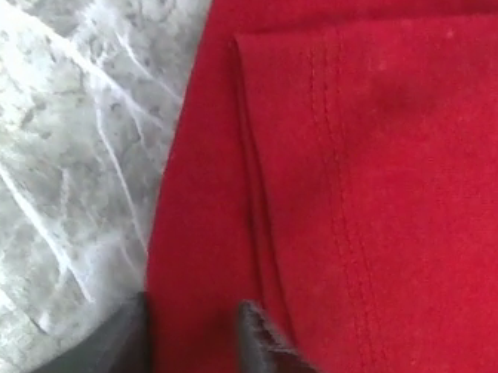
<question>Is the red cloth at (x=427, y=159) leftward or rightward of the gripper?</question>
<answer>Right.</answer>
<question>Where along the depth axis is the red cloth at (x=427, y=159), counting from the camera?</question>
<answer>155 mm.</answer>
